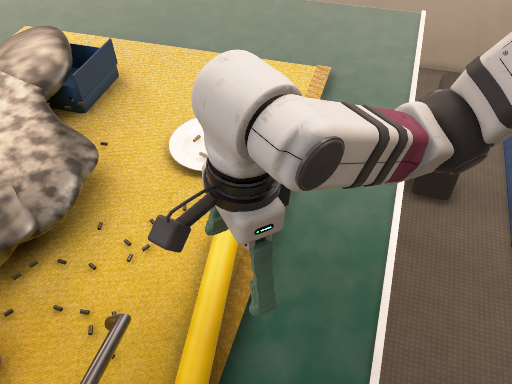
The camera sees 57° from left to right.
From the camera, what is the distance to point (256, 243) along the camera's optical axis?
433 millimetres

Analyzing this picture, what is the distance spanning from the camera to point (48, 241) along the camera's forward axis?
687mm

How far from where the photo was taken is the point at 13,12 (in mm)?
1226

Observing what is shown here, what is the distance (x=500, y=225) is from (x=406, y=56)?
0.90 meters

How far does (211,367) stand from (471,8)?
2.10 m

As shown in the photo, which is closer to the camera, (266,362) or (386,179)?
(386,179)

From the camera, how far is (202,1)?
4.078 feet

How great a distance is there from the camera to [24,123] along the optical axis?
2.464 feet

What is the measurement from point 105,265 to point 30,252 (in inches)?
4.53

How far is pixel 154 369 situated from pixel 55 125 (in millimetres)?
425

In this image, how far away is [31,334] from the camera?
587 mm

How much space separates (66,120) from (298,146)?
695mm

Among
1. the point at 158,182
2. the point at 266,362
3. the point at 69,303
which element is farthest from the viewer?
the point at 158,182

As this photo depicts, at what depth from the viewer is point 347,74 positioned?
3.246 ft

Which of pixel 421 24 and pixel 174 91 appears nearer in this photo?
pixel 174 91

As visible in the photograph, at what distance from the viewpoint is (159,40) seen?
1107 mm

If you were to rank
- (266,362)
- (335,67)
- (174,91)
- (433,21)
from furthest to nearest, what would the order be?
(433,21)
(335,67)
(174,91)
(266,362)

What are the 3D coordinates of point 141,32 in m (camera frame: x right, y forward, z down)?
(-0.274, 1.136, -0.382)

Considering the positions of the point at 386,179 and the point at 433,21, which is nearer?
the point at 386,179

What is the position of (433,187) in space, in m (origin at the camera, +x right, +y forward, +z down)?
(0.633, 1.690, -0.016)

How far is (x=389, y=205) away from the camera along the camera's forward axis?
28.94 inches

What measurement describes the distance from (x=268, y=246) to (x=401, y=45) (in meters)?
0.80

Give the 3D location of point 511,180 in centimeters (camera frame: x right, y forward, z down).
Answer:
(96.1, 178.3, -4.3)
